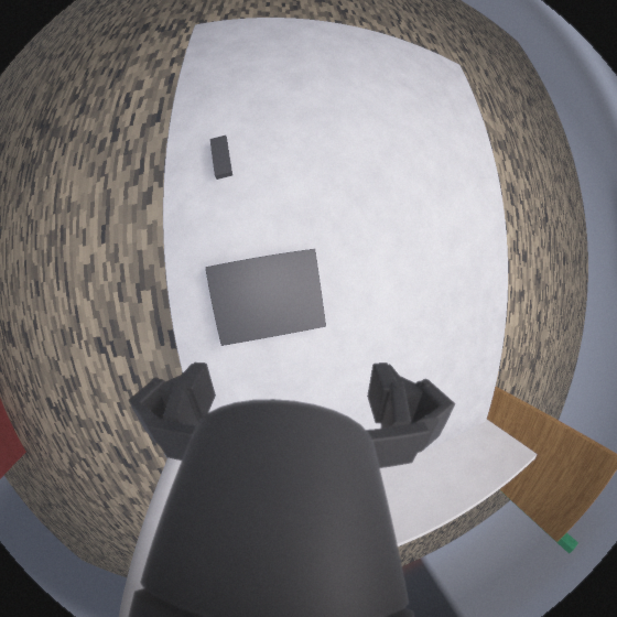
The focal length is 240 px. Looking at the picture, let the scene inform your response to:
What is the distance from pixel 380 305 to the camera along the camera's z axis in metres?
0.481

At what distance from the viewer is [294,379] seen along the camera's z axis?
47.2 centimetres

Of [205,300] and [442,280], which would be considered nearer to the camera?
[205,300]

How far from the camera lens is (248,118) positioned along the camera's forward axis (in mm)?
370

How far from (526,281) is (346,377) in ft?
6.382

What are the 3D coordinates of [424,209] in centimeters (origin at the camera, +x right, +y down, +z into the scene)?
(26.2, -22.2, 46.7)

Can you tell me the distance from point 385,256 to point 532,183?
2.299 meters

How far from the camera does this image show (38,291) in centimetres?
76.9

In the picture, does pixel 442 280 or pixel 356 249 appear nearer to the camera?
pixel 356 249

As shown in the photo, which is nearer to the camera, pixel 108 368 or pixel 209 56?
pixel 209 56

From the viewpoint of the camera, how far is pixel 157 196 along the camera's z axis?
0.874 m

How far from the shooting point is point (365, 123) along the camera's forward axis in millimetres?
412

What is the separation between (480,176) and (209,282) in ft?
2.436

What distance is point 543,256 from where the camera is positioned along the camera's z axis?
1.412 metres

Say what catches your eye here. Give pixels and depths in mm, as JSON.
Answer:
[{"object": "box", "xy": [266, 296], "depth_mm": 411}, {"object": "block", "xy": [220, 157], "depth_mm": 359}]

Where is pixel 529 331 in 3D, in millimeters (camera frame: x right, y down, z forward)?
(1951, 200, 1482)

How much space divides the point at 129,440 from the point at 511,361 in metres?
2.848

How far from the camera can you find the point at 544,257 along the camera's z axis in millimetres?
1419
